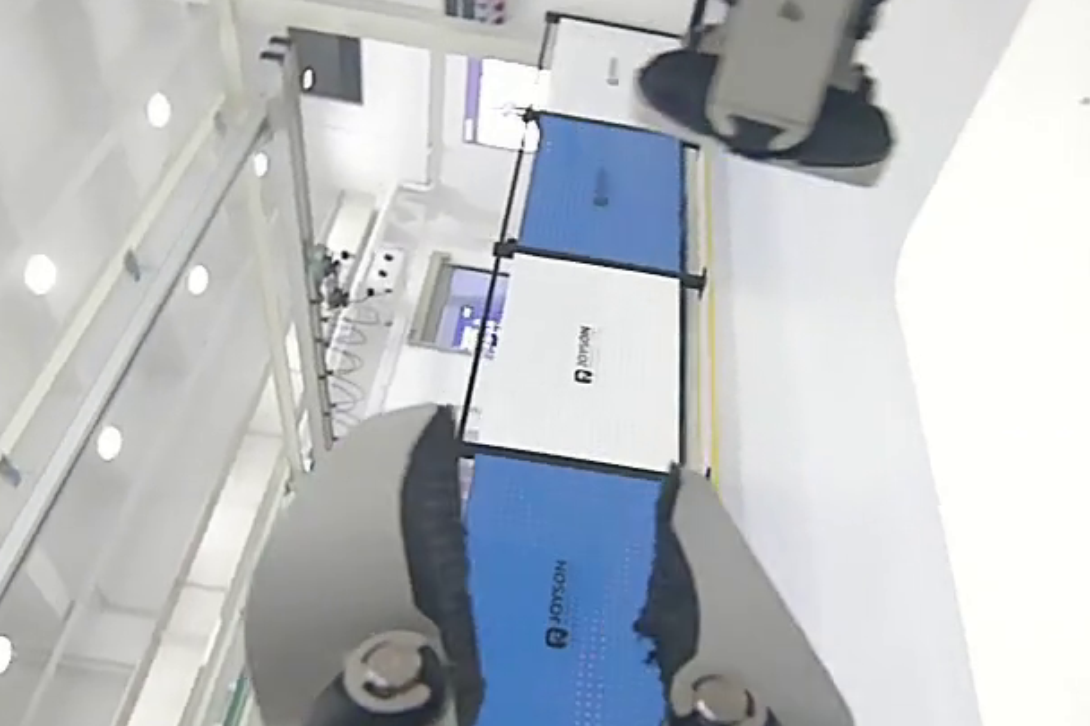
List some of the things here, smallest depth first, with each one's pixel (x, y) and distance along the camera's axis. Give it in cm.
- white partition panel: [585, 363]; 416.3 cm
- blue partition panel: [599, 192]; 489.0 cm

